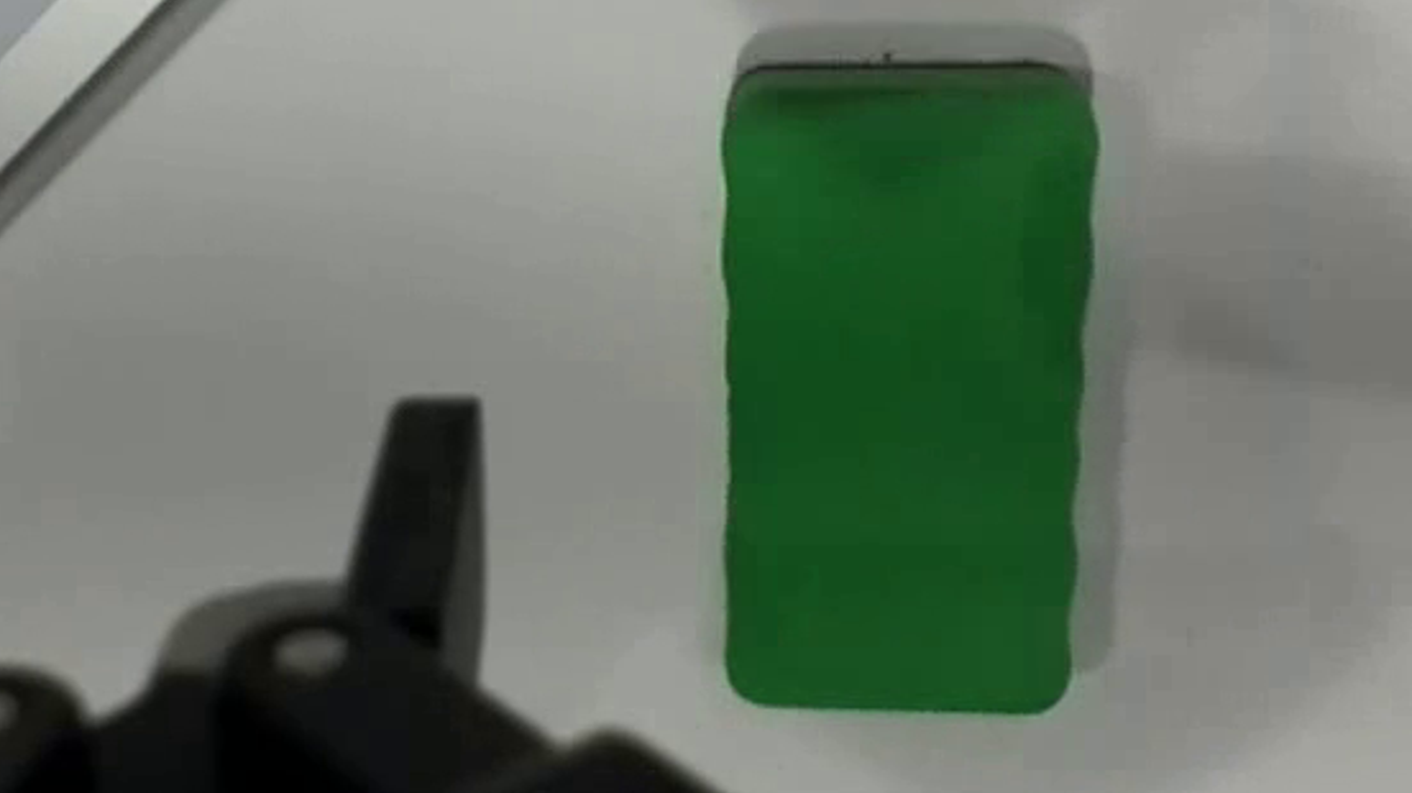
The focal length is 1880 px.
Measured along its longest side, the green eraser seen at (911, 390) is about 11.0 cm.
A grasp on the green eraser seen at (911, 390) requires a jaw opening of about 5.4 cm.
